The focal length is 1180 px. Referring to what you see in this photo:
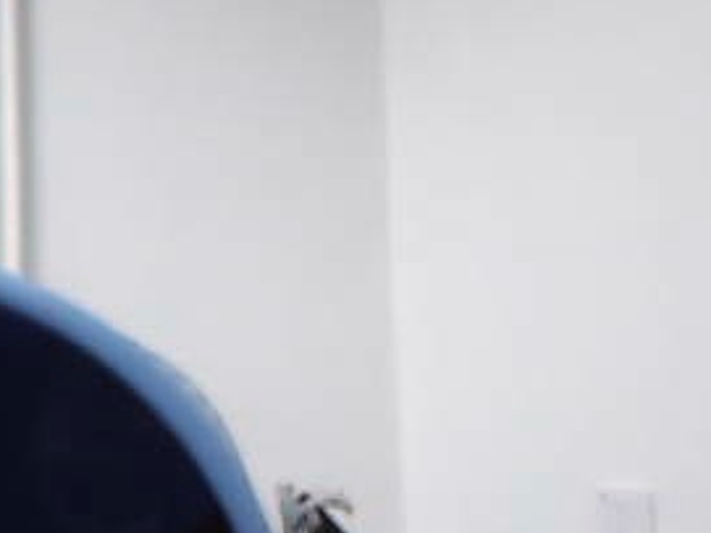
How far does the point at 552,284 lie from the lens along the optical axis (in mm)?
1444

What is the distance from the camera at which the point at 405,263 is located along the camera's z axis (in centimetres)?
168.7

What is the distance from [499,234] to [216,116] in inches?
16.92

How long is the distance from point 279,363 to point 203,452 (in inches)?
60.11

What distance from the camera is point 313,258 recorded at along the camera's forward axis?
1.676 metres

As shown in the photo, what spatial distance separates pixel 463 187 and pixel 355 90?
0.874ft

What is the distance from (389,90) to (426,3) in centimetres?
13.5

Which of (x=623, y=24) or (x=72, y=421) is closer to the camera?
(x=72, y=421)

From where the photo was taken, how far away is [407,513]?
164.1 cm

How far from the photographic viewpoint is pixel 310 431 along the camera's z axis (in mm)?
1631

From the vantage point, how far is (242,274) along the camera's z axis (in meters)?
1.623

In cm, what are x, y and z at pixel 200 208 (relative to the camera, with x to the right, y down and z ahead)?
(-21.2, -7.9, 161.0)

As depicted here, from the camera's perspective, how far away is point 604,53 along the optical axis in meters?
1.404

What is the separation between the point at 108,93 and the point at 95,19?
4.03 inches

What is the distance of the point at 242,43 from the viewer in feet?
5.524

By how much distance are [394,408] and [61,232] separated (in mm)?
532

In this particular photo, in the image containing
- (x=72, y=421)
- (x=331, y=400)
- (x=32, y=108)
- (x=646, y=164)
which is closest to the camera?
(x=72, y=421)

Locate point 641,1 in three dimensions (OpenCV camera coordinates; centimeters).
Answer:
(31.9, -29.7, 136.3)

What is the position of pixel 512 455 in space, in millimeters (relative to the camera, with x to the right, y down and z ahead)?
(195, 236, 1479)

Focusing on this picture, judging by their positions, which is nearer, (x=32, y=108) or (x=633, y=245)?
(x=633, y=245)

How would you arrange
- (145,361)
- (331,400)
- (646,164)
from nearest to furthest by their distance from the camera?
(145,361)
(646,164)
(331,400)

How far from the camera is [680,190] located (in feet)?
4.243

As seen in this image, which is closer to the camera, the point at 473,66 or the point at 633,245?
the point at 633,245
